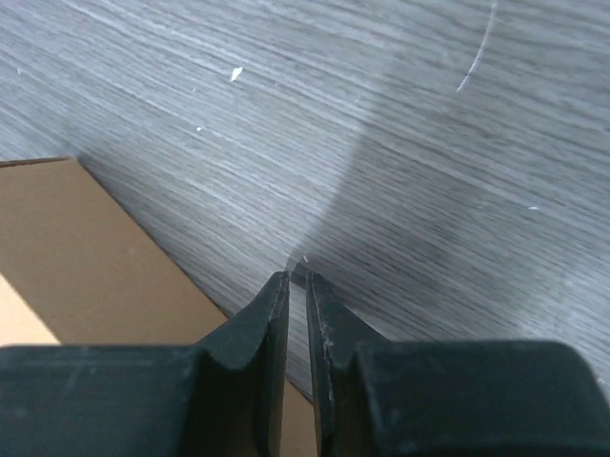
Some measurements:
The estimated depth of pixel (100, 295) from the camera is 14.6 cm.
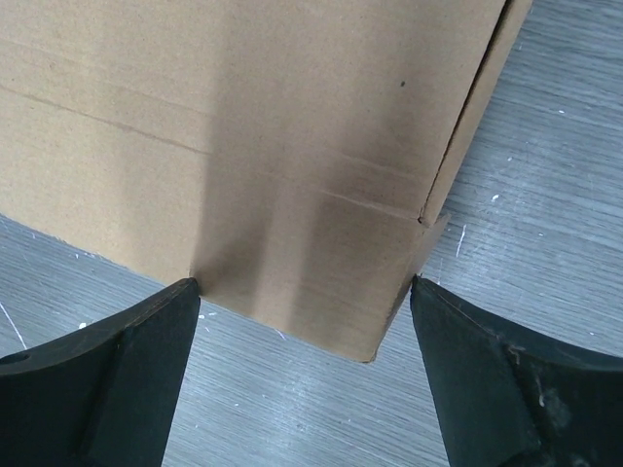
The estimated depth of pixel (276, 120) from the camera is 11.7 cm.
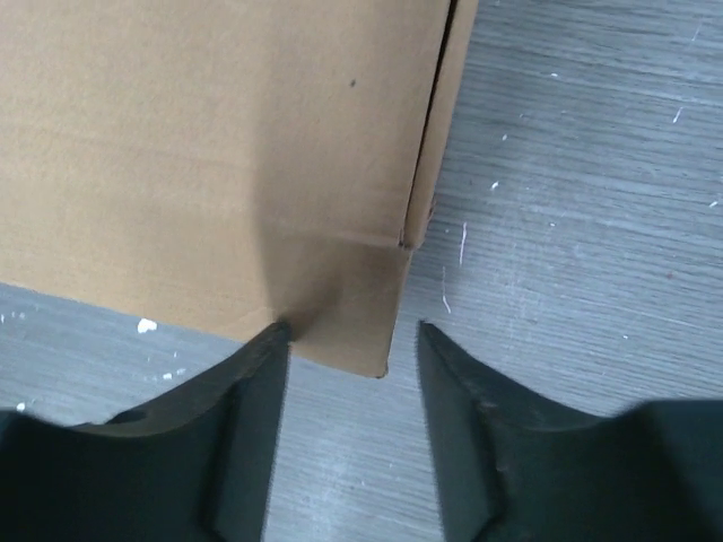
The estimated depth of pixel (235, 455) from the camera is 8.5 cm.
